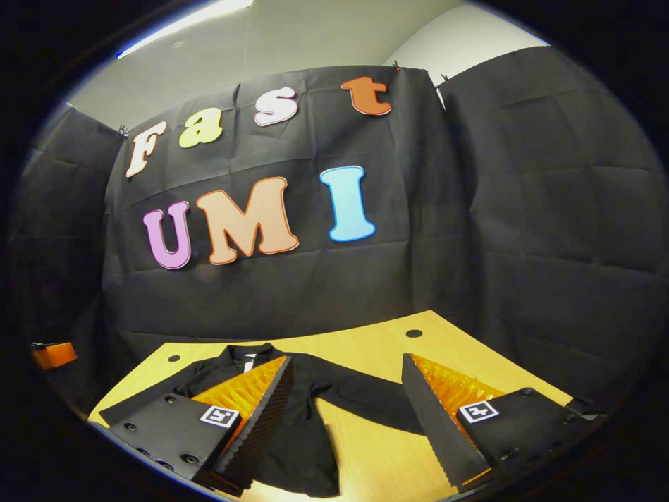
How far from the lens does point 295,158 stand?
31.51 inches

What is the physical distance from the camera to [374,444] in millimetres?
252

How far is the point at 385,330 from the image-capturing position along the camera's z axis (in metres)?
0.713

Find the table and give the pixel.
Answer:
(380, 449)

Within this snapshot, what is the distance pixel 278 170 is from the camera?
799 millimetres

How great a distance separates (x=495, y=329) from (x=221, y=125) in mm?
1545

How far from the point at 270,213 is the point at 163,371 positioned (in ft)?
2.369

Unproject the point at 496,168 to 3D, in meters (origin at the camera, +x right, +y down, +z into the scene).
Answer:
(0.650, -0.402, 0.726)

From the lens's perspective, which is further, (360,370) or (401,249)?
(401,249)

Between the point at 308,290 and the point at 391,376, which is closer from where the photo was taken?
the point at 391,376

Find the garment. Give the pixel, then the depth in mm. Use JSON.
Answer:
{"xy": [295, 428], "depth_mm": 302}

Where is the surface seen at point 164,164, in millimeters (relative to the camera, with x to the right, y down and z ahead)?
(-753, -464, 761)

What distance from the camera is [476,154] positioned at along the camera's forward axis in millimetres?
791

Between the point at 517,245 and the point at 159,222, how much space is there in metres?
1.437

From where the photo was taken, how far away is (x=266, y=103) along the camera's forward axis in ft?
2.552

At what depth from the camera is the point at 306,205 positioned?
813 mm

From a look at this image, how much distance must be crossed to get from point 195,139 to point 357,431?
123.3 cm

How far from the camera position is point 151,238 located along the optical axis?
763mm

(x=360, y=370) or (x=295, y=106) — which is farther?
(x=295, y=106)
